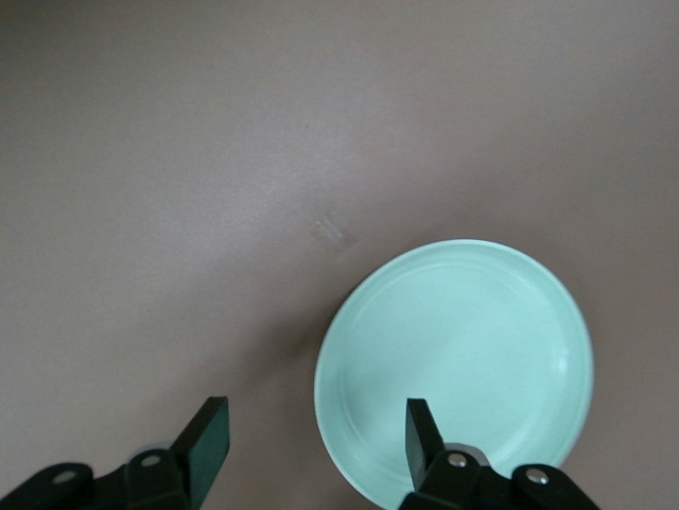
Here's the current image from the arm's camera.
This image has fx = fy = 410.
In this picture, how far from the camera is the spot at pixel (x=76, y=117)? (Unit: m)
It's roughly 0.258 m from the lens.

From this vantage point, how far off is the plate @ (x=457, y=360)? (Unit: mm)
That's 300 mm.

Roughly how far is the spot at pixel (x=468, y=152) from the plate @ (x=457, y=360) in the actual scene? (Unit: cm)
Straight line: 15.1 cm.

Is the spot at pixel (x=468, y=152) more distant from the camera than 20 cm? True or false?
True

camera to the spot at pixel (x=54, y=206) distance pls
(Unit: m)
The depth is 0.260 m.

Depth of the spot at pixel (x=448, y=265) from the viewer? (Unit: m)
Roughly 0.290 m.

